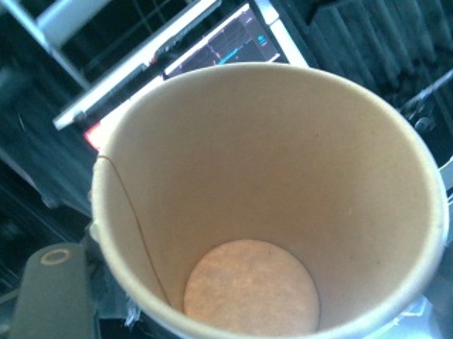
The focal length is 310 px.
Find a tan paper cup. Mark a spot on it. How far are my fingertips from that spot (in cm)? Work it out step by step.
Where the fingertips would meet: at (245, 192), depth ≈ 11.2 cm
Tan paper cup: at (261, 154), depth ≈ 12.7 cm
Forward = object depth − fingertip depth = 12.7 − 11.2 = 1.5 cm
Right of the fingertips ≈ 0.8 cm
Down from the fingertips ≈ -1.5 cm
Straight-line distance = √(forward² + right² + down²) = √(1.5² + 0.8² + (-1.5)²) = 2.3 cm
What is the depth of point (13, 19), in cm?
169.3
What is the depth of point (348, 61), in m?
2.095
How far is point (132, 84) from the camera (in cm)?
182.7
